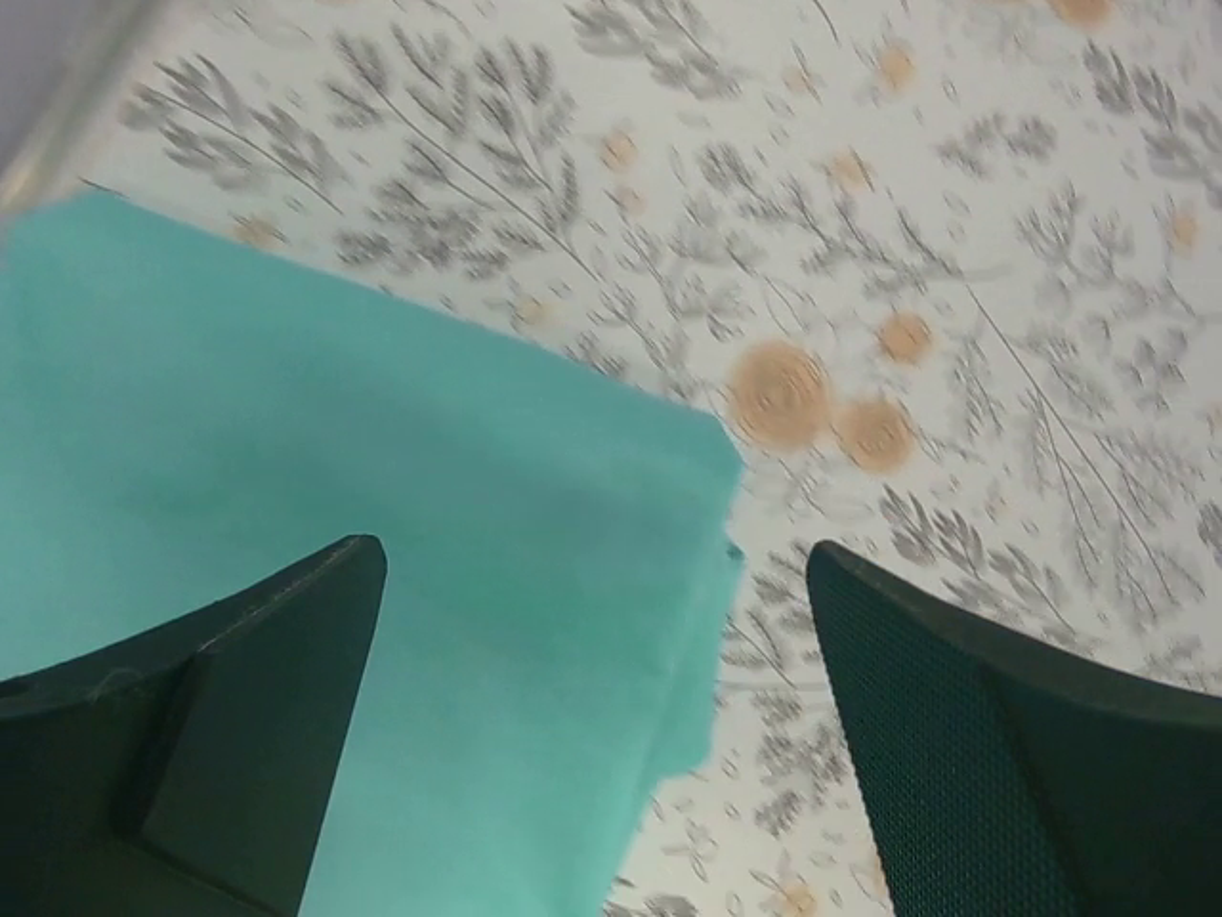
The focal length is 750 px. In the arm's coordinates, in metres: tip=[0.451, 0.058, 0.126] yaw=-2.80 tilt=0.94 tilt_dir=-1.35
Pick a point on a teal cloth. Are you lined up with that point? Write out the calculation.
Teal cloth: pixel (222, 409)
Going straight down, the gripper lands at: (537, 533)
Offset right in the image ≈ -0.106 m
Offset up in the image ≈ 0.041 m
Image right, in the arm's axes = (cos(yaw), sin(yaw)) = (cos(-2.80), sin(-2.80)) = (-0.942, -0.335)
Image up, in the arm's axes = (-sin(yaw), cos(yaw)) = (0.335, -0.942)
Move = offset right · image right + offset up · image up = -0.106 · (-0.942, -0.335) + 0.041 · (0.335, -0.942) = (0.114, -0.003) m
New position = tip + move = (0.451, 0.058) + (0.114, -0.003) = (0.565, 0.055) m
Length of the move = √(0.114² + (-0.003)²) = 0.114 m
Lined up (within 0.02 m)? 0.114 ≥ 0.02, so no
